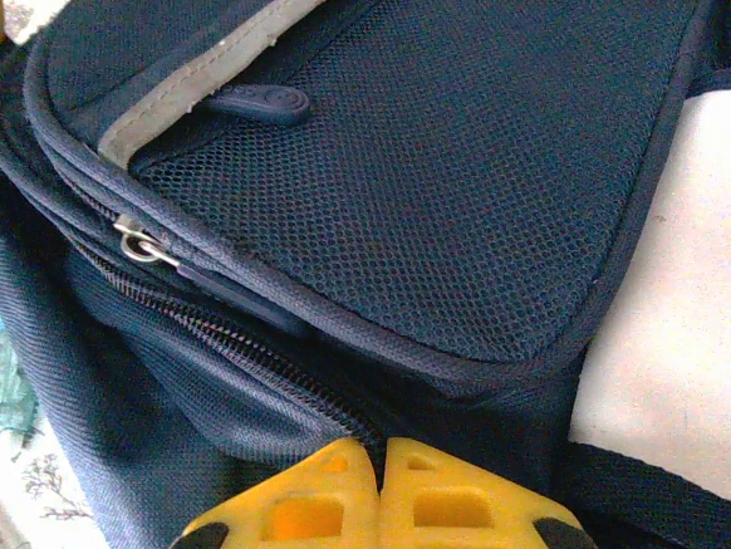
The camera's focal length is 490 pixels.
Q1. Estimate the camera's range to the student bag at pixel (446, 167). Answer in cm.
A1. That's 11.2cm.

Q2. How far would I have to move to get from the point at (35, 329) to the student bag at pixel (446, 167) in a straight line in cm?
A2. approx 10.1cm

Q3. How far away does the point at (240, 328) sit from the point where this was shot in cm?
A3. Around 9.3cm.

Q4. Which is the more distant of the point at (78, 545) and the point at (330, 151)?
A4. The point at (78, 545) is further away.

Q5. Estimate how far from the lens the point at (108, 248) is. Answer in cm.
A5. The camera is 9.9cm from the point at (108, 248).

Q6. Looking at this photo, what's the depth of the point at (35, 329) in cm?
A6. That's 11.3cm.

